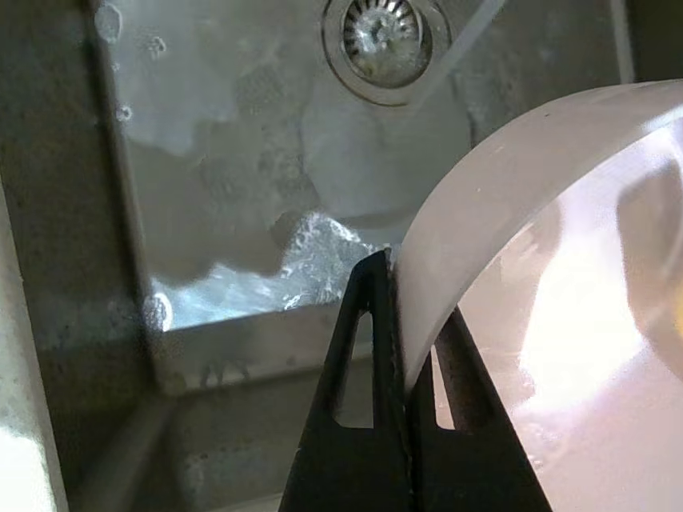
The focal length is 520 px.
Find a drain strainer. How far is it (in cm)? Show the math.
Location: (386, 34)
Endpoints: (325, 52), (443, 52)
Span in pixels = 443 - 325 = 118 px
Real span ≈ 10.8 cm
Distance from the camera = focal length · real span / span in pixels = 520 · 10.8 / 118 = 47.6 cm
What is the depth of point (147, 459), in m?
0.289
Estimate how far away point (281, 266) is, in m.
0.433
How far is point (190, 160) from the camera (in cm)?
41.8
